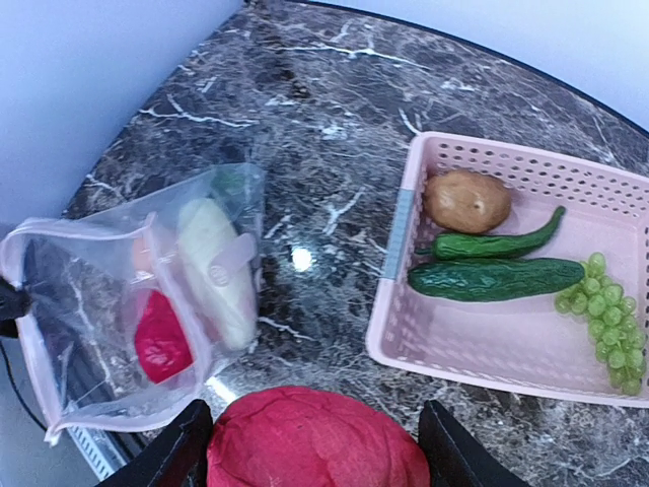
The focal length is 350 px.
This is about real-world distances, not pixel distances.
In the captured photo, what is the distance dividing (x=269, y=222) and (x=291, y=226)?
0.097 feet

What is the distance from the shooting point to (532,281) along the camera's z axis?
26.4 cm

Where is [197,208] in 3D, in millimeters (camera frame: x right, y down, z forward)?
(-131, -40, 371)

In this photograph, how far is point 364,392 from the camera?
31.7cm

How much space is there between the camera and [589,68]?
328mm

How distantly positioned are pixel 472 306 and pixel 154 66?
26.85 inches

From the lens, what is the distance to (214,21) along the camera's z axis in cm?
62.0

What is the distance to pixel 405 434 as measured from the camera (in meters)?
0.08

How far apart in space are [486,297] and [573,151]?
0.23m

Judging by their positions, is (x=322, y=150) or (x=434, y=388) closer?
(x=434, y=388)

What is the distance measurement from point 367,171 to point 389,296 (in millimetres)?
184

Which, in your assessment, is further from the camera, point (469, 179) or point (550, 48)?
point (550, 48)

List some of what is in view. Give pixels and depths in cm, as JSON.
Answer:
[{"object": "pink zip strip", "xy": [32, 350], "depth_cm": 16.4}, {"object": "dark green cucumber", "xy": [497, 278], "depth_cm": 27.6}, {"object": "pink basket", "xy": [401, 233], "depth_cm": 27.3}, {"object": "brown potato", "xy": [466, 201], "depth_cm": 29.4}, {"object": "slim green pepper", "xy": [497, 245], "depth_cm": 30.0}, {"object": "long cream-white vegetable", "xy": [225, 302], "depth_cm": 32.1}]

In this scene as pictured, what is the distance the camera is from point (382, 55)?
0.46m

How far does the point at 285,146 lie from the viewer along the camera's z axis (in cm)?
44.2

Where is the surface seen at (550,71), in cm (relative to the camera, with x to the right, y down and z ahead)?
(34.5, -25.3, 38.5)

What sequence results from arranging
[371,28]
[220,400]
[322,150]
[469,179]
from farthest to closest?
[371,28]
[322,150]
[220,400]
[469,179]

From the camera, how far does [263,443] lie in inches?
2.81
